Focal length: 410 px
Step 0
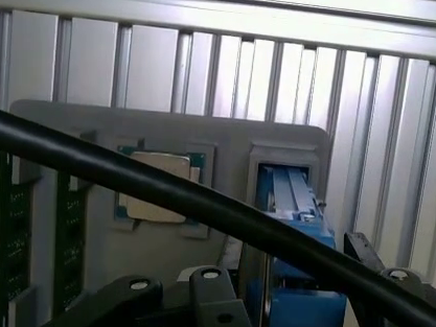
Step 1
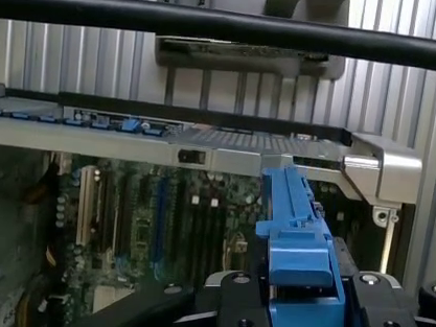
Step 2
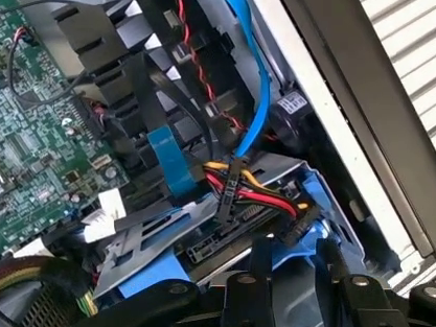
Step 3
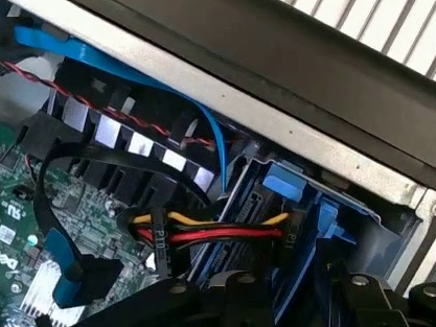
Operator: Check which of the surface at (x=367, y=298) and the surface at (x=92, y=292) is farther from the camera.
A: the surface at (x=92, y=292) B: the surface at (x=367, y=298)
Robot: A
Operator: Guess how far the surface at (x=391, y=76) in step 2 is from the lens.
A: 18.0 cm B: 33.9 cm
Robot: A
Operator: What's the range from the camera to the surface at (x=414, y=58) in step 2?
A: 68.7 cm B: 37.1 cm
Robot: B
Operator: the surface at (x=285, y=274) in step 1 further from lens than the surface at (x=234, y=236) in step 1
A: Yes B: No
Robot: B
